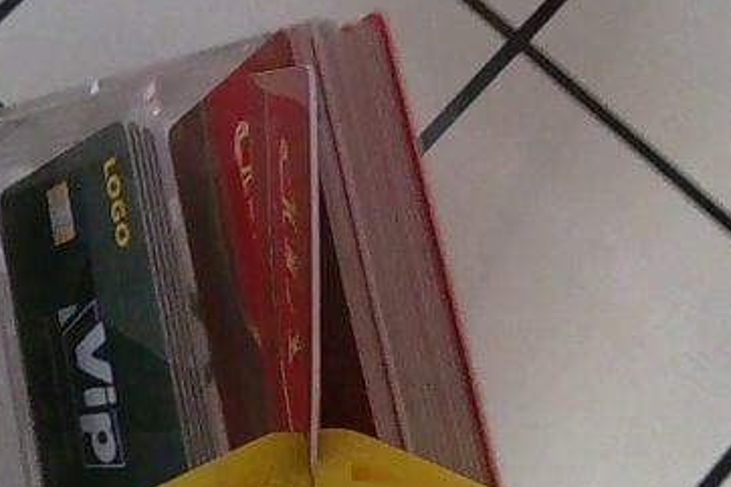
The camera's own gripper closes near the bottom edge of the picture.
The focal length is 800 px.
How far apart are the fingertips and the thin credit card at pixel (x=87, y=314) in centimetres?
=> around 6.0 centimetres
